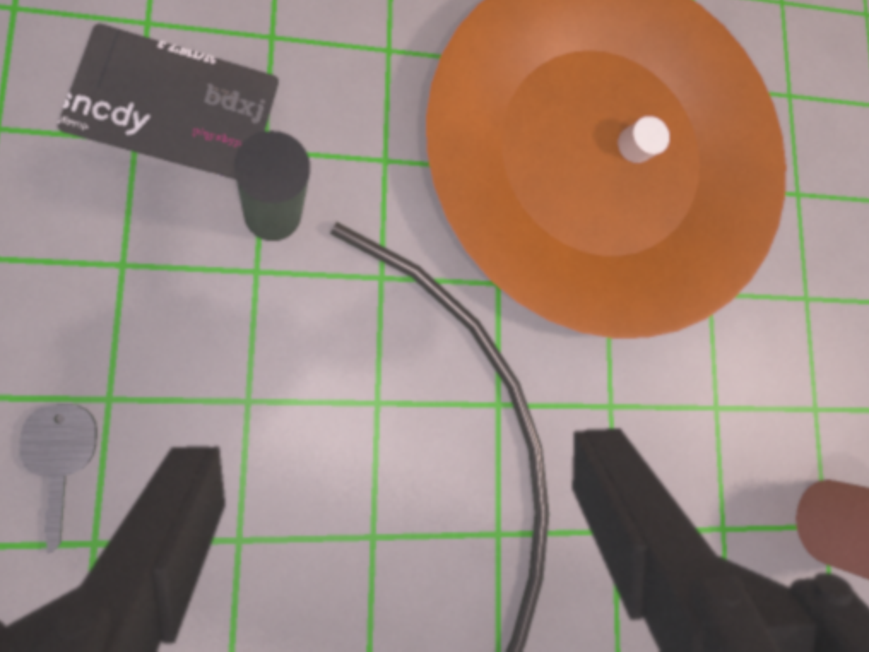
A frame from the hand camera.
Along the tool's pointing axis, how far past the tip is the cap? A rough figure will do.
21 cm
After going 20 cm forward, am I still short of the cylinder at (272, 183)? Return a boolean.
false
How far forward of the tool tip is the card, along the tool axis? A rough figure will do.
19 cm
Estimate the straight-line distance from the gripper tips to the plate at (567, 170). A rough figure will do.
23 cm
